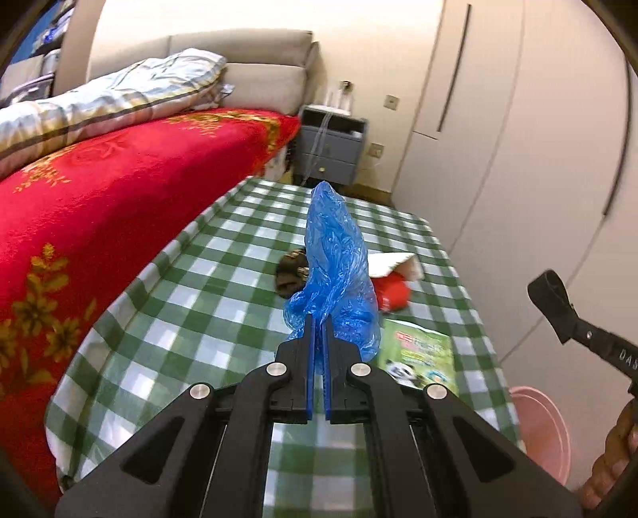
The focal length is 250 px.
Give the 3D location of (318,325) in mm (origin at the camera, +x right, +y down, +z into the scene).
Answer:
(-1, 32, 116)

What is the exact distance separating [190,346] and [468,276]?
730 mm

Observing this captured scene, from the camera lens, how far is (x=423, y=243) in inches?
19.59

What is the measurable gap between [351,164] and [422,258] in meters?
0.873

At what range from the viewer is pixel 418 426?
2.37 inches

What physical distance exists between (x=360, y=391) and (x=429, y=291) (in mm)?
335

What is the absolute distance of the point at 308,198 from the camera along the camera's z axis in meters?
0.554

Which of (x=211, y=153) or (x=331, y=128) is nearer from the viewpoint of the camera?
(x=211, y=153)

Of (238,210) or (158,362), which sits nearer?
(158,362)

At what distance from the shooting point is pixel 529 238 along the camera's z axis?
0.416m

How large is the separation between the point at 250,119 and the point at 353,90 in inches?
33.02

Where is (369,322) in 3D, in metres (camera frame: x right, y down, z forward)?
(0.030, 0.037, 0.139)

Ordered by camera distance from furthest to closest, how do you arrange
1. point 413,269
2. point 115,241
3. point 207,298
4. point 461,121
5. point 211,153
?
point 461,121 > point 211,153 > point 413,269 > point 207,298 > point 115,241

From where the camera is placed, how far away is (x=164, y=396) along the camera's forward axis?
0.154 meters

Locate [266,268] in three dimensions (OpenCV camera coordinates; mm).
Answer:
(-71, 12, 324)

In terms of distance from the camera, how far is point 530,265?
1.327 feet

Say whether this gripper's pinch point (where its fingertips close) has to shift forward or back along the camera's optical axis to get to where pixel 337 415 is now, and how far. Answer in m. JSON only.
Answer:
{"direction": "back", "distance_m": 0.067}

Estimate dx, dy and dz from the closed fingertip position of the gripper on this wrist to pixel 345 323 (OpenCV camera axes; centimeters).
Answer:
(1.4, 0.0, 0.1)

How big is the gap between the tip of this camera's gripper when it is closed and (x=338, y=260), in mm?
36

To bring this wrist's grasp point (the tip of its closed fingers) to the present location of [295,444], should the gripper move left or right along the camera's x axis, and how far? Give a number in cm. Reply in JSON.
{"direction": "left", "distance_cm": 1.9}

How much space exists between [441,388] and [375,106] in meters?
1.600

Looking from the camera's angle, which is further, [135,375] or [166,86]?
[166,86]

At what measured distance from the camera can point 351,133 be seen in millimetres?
1178

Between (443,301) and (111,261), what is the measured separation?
1.460 feet

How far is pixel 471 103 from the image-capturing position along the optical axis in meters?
0.662

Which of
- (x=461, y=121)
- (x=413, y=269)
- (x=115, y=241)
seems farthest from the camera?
(x=461, y=121)

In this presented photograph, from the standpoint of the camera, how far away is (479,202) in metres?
0.638
